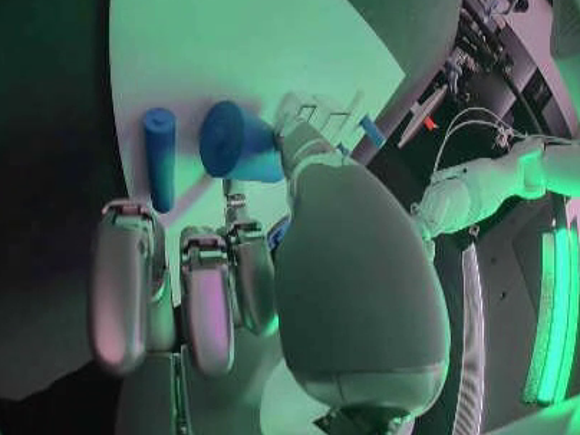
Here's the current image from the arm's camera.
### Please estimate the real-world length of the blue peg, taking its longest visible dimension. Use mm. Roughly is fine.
45 millimetres

